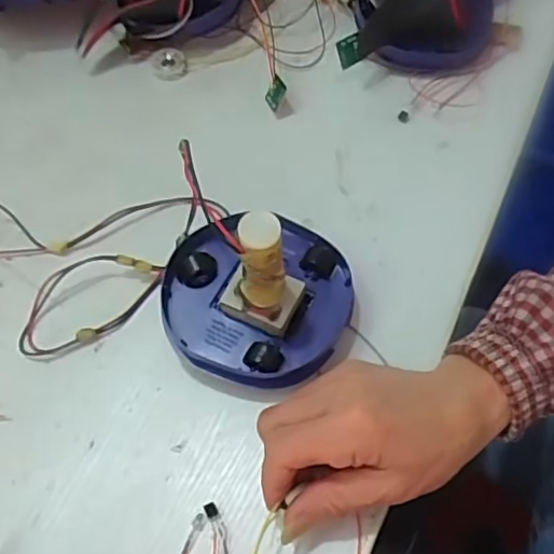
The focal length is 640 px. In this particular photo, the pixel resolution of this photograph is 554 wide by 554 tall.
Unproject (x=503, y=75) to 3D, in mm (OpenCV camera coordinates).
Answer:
(184, -162, 498)

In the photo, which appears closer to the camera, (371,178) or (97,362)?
(97,362)

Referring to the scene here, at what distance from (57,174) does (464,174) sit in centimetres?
28.3

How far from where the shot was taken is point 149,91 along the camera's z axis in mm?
503

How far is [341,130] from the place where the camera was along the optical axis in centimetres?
47.1

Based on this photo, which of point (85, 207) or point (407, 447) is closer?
point (407, 447)

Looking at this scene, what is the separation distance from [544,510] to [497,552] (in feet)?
0.289

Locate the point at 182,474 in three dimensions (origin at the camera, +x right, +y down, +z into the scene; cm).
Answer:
(-5.0, 10.8, 35.8)

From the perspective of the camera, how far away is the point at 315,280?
39.3 centimetres

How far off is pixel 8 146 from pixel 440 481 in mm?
370

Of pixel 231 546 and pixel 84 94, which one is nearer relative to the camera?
pixel 231 546

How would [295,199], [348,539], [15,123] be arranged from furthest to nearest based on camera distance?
[15,123] > [295,199] > [348,539]

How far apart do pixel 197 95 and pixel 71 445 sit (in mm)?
271

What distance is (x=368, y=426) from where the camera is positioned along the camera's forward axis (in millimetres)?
294

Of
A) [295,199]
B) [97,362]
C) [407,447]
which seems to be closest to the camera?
[407,447]

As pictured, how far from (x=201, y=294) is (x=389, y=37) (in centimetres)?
24.7

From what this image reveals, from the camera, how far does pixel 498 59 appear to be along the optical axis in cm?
50.2

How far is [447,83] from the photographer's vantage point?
0.489m

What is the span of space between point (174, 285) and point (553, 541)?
302mm

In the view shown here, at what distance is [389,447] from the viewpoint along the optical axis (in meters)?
0.296

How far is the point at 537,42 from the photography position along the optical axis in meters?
0.512

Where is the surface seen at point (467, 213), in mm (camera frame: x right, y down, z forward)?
(131, -43, 423)

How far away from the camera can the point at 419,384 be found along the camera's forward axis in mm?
327
